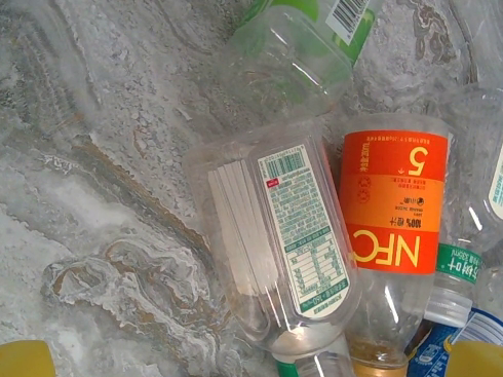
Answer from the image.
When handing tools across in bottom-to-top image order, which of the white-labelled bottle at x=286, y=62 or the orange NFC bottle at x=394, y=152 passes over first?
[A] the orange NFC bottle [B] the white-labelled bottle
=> [A] the orange NFC bottle
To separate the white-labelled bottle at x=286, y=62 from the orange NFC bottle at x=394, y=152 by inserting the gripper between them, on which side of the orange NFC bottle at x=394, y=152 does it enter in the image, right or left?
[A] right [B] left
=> [B] left
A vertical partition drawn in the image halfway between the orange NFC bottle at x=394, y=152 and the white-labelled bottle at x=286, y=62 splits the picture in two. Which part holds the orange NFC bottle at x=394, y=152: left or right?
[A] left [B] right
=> [B] right
